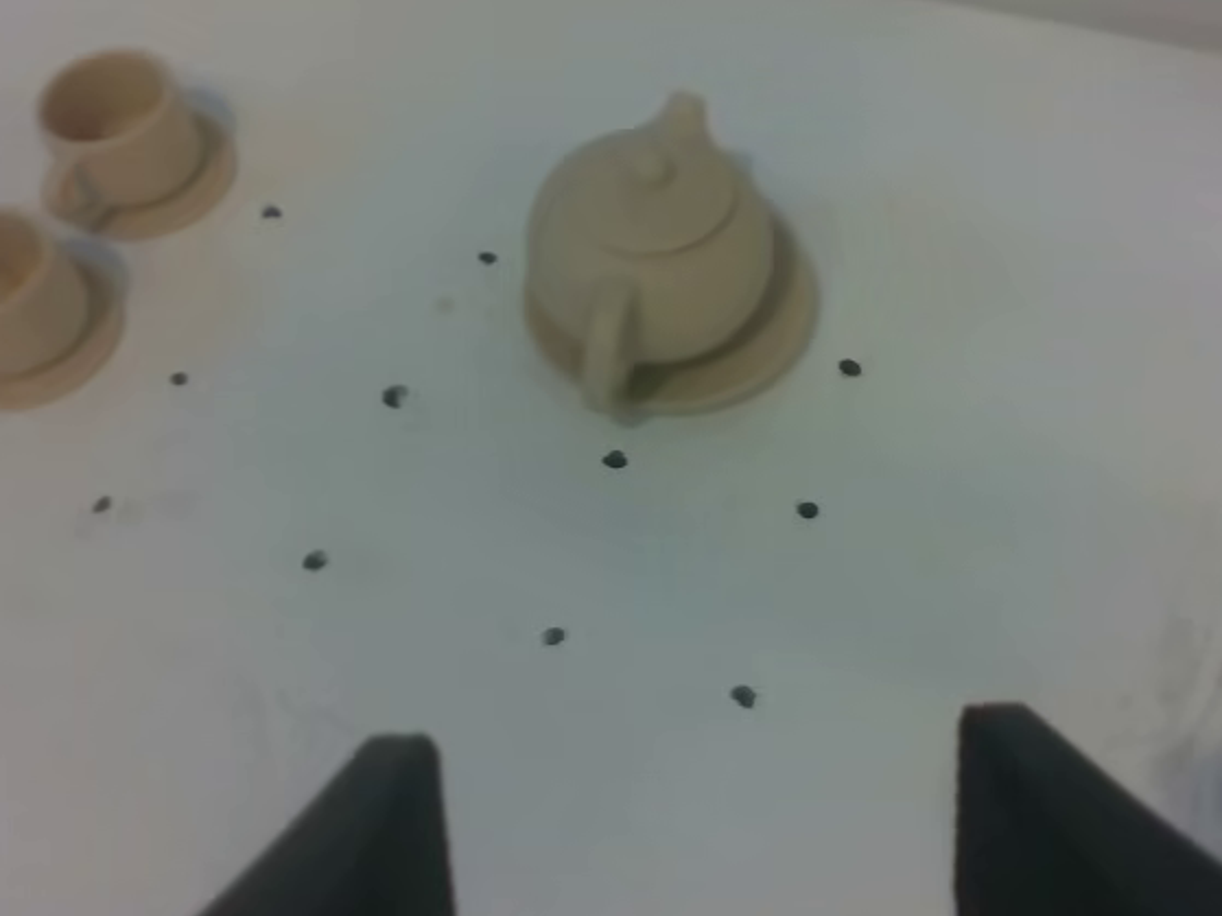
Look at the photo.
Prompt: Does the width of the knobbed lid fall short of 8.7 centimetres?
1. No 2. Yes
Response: 2

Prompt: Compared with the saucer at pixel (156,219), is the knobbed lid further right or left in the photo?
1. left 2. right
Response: 2

